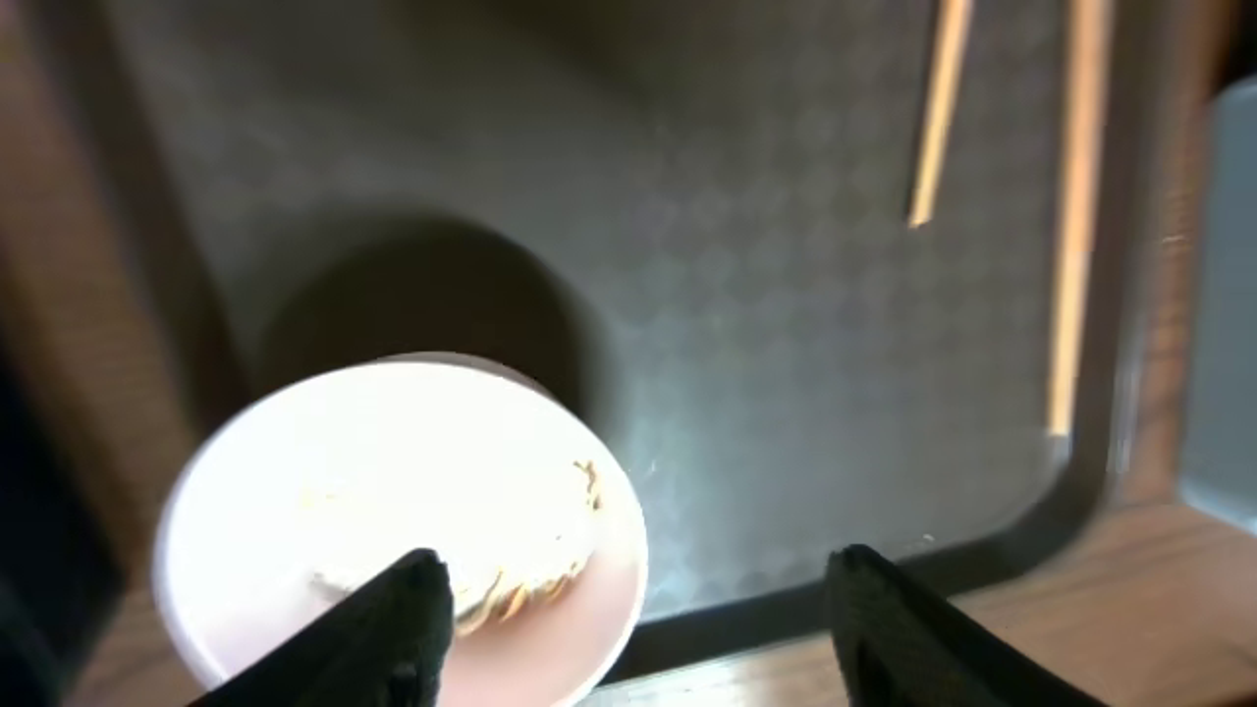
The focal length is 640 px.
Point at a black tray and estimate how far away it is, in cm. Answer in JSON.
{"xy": [570, 187], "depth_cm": 18.4}
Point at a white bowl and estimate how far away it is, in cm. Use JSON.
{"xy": [429, 421], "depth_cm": 19.2}
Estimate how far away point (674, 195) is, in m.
0.189
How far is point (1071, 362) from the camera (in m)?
0.226
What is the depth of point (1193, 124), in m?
0.207
